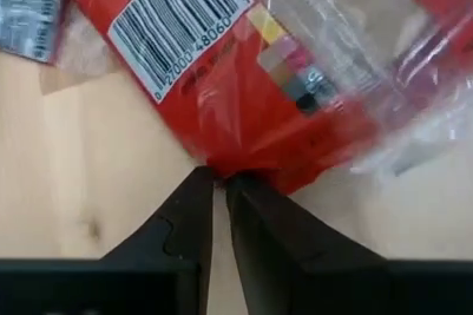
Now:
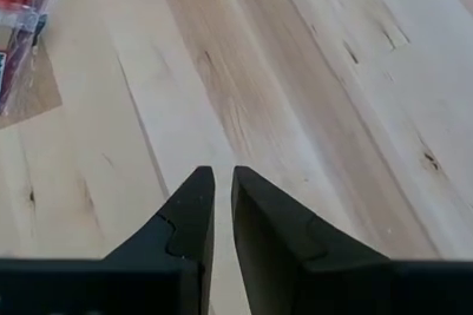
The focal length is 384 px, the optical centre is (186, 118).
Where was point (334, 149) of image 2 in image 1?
out of view
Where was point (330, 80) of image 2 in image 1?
out of view
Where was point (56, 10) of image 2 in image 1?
out of view
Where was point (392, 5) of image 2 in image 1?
out of view
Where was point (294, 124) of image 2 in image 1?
out of view
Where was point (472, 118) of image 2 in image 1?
out of view
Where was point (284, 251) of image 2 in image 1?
on the gripper
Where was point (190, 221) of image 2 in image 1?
on the gripper
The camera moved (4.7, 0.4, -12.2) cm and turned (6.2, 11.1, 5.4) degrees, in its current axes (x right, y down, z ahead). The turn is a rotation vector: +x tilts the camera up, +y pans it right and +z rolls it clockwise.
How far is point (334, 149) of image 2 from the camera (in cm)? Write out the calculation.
Same point in image 1: out of view, so can't triangulate
Depth by eye ≈ 23.1 cm
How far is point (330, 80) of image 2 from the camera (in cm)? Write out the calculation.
Same point in image 1: out of view, so can't triangulate
Depth by eye ≈ 24.6 cm
